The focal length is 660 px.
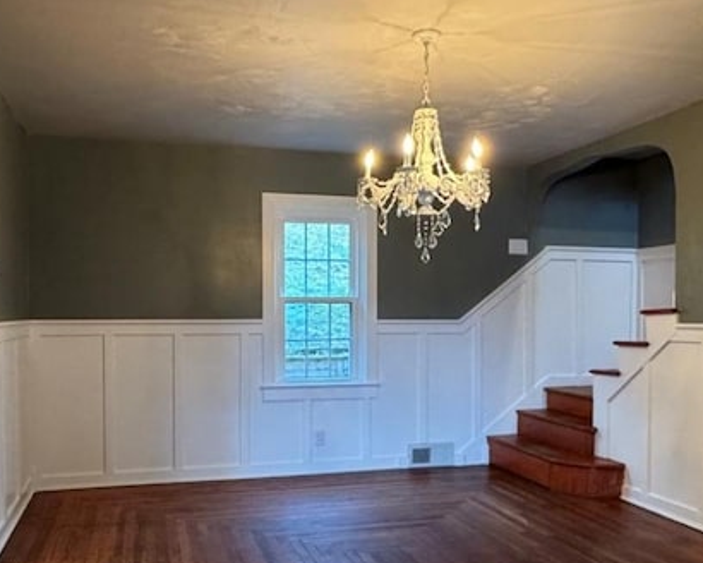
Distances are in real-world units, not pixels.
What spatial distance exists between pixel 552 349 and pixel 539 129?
2023mm

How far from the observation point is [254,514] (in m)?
4.01

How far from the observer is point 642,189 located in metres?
6.01

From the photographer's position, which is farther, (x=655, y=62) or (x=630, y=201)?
(x=630, y=201)

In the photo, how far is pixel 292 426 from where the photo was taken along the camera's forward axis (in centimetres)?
508

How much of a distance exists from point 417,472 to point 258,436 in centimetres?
129

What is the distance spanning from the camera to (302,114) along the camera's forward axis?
166 inches

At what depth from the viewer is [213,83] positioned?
11.9ft

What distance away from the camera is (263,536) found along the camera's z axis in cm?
358

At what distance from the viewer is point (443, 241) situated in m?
5.54

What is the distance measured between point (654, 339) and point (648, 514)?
1114 mm

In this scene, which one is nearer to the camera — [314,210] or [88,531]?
[88,531]

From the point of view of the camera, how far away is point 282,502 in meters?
4.29

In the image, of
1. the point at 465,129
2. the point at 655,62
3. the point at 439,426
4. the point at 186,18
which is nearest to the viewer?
the point at 186,18

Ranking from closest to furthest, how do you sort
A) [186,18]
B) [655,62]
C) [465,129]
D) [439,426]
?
[186,18] < [655,62] < [465,129] < [439,426]

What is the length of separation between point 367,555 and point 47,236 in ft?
10.4

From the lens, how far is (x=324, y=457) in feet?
16.9

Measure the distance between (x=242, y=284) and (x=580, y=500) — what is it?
2.86 m

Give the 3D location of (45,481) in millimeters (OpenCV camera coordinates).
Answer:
(-2196, 1432, 4566)

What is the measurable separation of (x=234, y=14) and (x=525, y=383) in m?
3.98

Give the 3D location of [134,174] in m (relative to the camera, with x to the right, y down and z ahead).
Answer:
(-1.60, -0.78, 4.90)

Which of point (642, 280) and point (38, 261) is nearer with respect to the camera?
point (38, 261)

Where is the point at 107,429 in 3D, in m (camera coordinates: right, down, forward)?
(-1.79, 1.09, 4.72)
